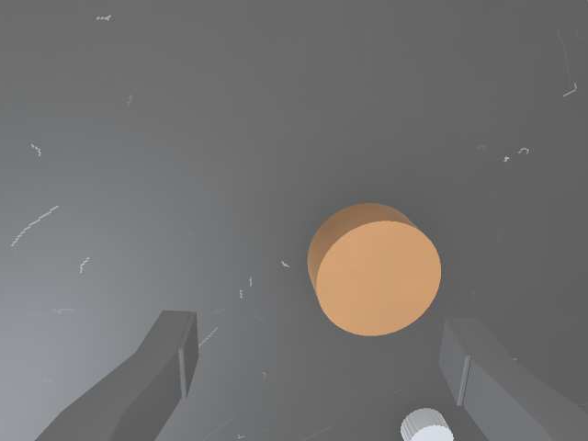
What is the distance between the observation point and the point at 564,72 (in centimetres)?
18.8

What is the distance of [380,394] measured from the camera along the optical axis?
0.229 meters

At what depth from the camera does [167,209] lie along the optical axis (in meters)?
0.185

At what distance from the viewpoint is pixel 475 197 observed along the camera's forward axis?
20.1cm

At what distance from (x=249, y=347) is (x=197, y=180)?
0.254ft

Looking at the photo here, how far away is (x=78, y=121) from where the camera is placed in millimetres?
170

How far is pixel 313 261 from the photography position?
0.188m

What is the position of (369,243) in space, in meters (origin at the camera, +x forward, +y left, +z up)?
(0.178, -0.027, -0.008)

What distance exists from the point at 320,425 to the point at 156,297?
0.100 m

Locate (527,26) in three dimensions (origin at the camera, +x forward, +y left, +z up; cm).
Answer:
(18.0, -8.5, 7.1)

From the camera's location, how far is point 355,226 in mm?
176

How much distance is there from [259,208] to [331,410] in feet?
0.346

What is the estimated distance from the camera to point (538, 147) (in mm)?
197
